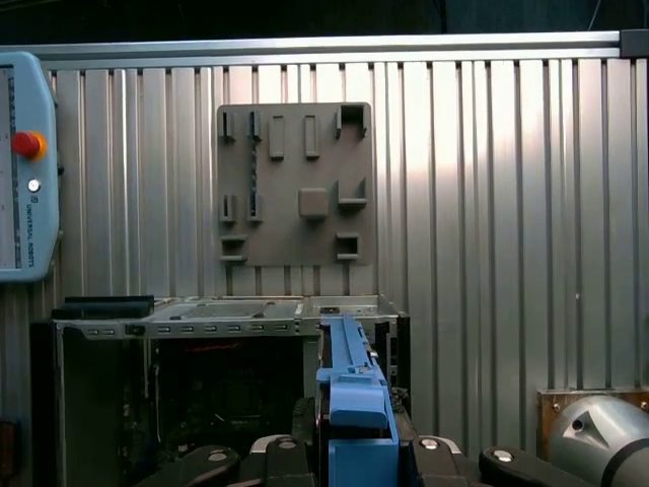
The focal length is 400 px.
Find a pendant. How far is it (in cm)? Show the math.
Pixel: (24, 171)
Endpoints: (29, 53), (29, 281)
Size in pixels = 281 - 53 = 228 px
Actual size ~ 28.8 cm
Distance = focal length * actual size / size in pixels = 400 * 28.8 / 228 = 50.5 cm
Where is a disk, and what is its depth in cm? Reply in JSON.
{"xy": [349, 386], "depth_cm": 13.4}
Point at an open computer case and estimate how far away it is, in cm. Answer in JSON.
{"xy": [202, 315], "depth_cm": 40.2}
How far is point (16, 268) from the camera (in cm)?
50.7
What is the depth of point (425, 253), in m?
0.543
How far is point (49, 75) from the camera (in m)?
0.543
